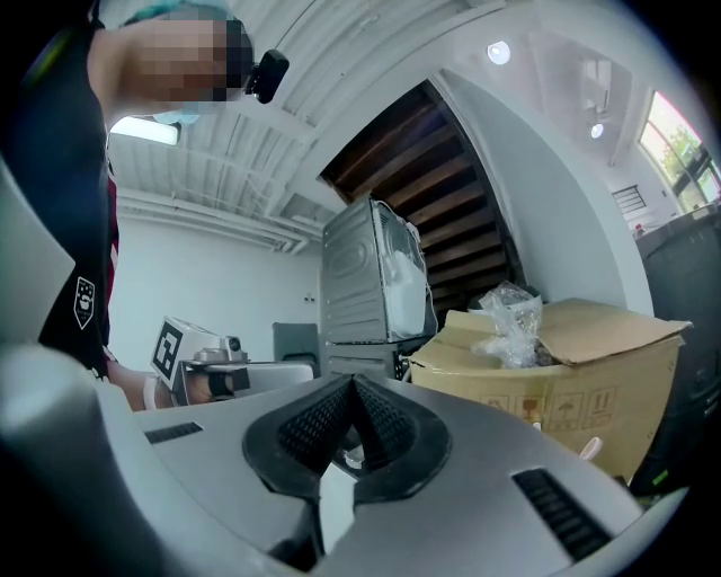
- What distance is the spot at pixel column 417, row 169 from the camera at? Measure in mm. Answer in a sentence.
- The spot at pixel column 417, row 169 has a depth from the camera of 1311 millimetres.
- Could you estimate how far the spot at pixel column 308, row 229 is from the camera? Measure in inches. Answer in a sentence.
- The spot at pixel column 308, row 229 has a depth from the camera of 81.3 inches.
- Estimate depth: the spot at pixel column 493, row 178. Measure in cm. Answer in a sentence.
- The depth of the spot at pixel column 493, row 178 is 125.5 centimetres.
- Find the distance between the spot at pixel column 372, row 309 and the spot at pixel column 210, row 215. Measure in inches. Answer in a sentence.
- From the spot at pixel column 372, row 309 to the spot at pixel column 210, row 215 it is 89.1 inches.
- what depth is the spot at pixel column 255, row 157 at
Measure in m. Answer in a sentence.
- The z-distance from the camera to the spot at pixel column 255, row 157 is 1.289 metres.
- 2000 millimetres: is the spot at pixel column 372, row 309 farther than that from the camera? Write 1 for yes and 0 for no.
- 0
